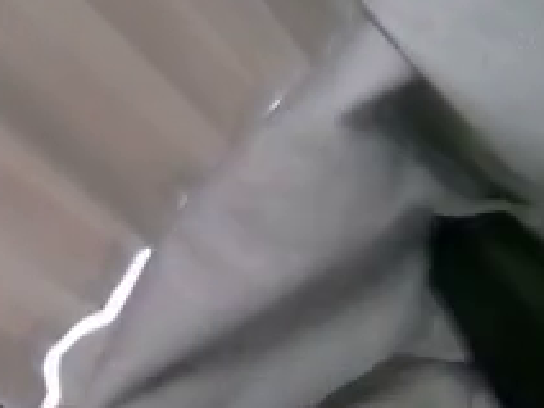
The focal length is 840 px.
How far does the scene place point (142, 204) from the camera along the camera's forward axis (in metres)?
1.572

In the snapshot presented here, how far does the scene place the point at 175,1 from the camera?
1404 mm

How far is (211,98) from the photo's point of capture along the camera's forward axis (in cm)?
155.7

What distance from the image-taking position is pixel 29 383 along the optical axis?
160.4 cm

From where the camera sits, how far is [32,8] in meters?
1.248

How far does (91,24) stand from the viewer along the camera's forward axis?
1325mm

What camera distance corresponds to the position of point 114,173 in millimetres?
1487
